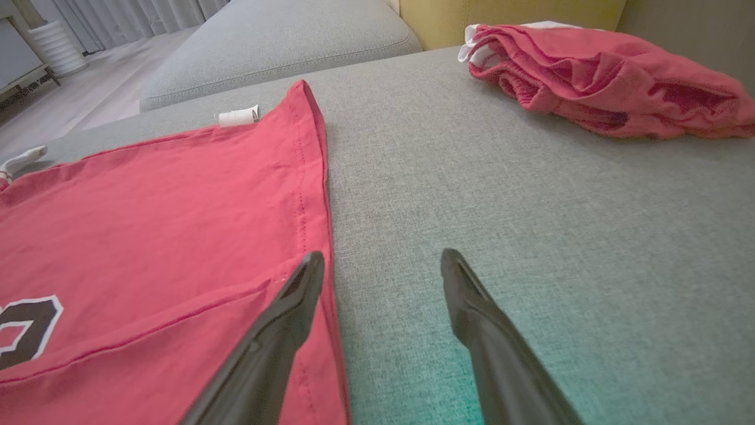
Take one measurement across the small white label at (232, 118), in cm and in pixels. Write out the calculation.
Physical size ≈ 3.0 cm
Opposite edges: (218, 122), (256, 114)
Apparent size = √((256 - 218)² + (122 - 114)²) = 39 px
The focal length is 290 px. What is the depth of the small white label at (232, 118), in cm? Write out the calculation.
Depth = focal length · physical size / apparent size = 290 · 3.0 / 39 = 22.3 cm
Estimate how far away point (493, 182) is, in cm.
16.4
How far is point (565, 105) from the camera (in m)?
0.179
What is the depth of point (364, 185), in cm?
17.1
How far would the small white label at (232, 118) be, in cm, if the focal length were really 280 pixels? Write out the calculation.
Depth = focal length · physical size / apparent size = 280 · 3.0 / 39 = 21.5 cm
